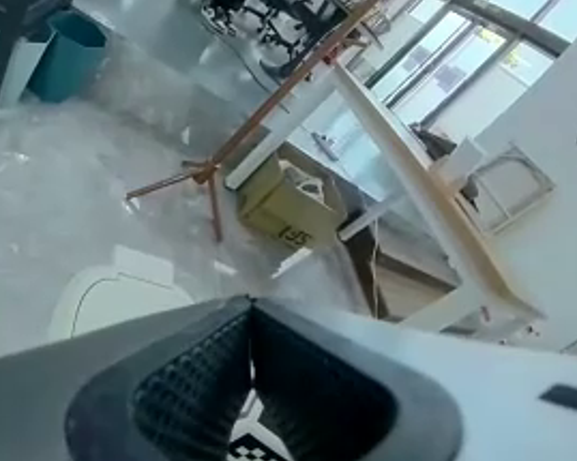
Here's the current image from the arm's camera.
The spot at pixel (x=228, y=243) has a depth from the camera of 140 cm.
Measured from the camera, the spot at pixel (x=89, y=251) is 88 cm away.
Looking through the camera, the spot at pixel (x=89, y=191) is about 99 cm away.
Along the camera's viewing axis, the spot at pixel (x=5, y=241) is 68 cm out.
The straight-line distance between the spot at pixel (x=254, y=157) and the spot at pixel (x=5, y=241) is 102 cm.
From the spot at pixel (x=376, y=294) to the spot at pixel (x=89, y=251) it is 156 cm.
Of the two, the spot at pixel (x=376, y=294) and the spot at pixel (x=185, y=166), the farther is the spot at pixel (x=376, y=294).
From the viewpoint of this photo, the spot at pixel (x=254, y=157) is 142 cm away.
